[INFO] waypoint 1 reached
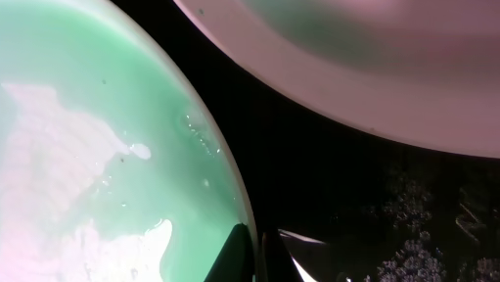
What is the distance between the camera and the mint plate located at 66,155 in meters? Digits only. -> 0.11
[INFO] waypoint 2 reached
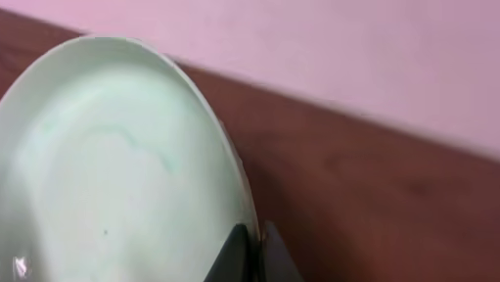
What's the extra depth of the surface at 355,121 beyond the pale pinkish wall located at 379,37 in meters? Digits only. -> 0.09
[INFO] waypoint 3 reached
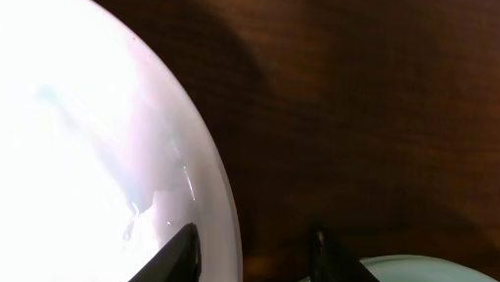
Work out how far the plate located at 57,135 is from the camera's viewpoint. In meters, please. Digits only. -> 0.12
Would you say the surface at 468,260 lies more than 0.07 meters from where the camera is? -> yes
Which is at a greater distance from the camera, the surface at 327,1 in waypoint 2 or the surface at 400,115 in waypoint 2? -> surface at 400,115 in waypoint 2
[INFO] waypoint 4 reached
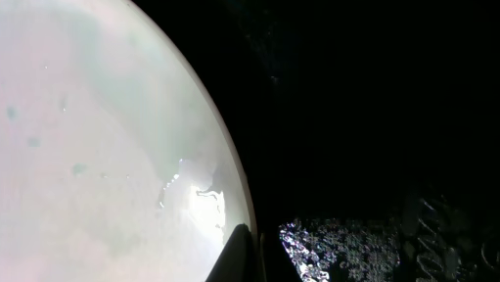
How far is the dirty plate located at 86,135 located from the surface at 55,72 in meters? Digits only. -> 0.03
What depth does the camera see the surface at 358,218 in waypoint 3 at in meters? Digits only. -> 0.16
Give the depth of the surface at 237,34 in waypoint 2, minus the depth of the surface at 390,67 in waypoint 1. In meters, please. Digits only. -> 0.35
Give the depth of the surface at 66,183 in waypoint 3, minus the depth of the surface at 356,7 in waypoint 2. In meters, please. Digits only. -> -0.24
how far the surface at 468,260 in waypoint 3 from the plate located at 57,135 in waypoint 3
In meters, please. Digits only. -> 0.21
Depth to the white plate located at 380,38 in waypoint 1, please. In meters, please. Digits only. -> 0.08
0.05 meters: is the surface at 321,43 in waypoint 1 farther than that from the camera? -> yes
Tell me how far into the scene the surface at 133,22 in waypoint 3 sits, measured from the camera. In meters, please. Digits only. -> 0.15
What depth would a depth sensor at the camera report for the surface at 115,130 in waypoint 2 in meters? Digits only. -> 0.14
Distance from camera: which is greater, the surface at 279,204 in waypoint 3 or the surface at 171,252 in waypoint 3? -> surface at 279,204 in waypoint 3
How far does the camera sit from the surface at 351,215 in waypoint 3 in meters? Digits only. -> 0.16
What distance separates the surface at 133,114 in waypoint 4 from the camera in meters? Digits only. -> 0.11
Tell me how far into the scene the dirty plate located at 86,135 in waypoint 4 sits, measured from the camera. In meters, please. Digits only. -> 0.12
